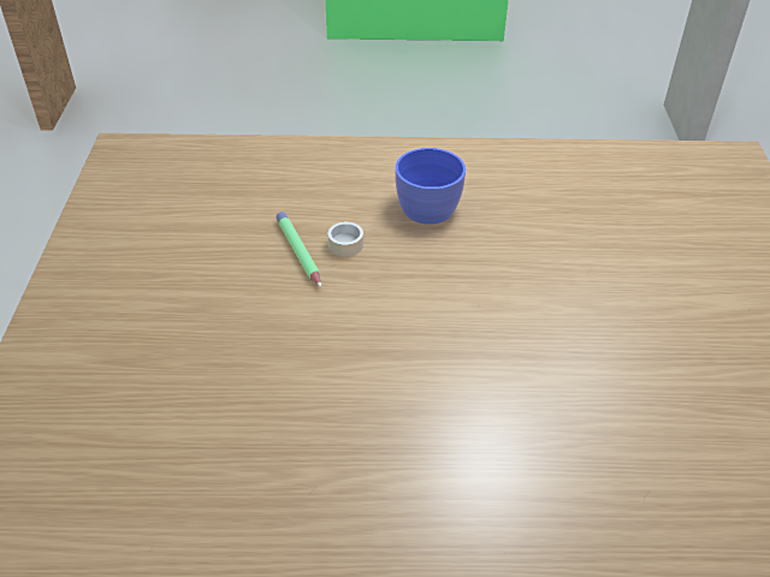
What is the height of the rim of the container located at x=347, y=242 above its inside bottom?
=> 1.5 centimetres.
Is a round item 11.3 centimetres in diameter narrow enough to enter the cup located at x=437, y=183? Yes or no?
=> No.
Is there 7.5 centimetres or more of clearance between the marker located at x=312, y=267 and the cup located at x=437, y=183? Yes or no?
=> Yes.
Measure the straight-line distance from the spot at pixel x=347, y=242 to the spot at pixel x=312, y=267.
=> 6.7 centimetres.
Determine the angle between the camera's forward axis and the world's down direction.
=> 46 deg.
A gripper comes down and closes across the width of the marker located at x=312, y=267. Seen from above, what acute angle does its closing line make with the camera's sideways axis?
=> 25 deg.
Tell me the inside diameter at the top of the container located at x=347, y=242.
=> 3.5 centimetres.
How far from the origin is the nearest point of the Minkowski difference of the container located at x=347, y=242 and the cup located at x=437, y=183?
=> 6.5 centimetres.
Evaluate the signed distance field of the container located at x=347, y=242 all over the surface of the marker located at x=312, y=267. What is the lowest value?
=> 2.8 centimetres.
